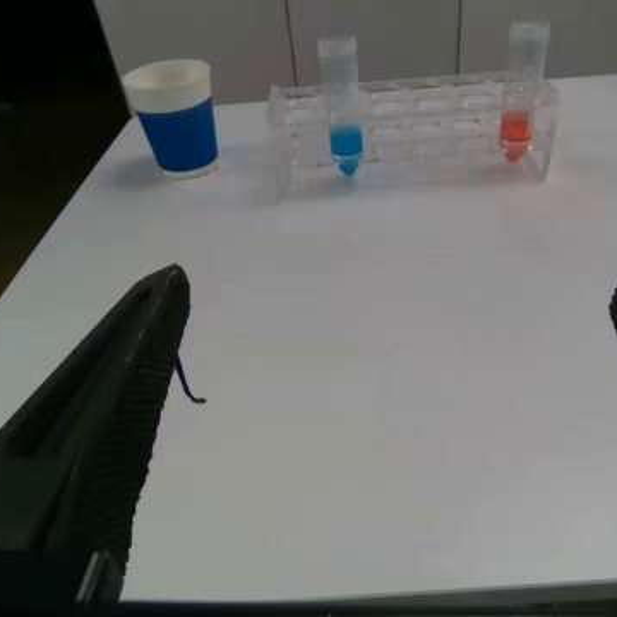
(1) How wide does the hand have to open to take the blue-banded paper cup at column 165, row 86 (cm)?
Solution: It's about 6.3 cm across.
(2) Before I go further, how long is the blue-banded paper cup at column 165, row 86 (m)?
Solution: close to 0.105 m
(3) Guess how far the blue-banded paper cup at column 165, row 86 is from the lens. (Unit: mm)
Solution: It's about 468 mm away.
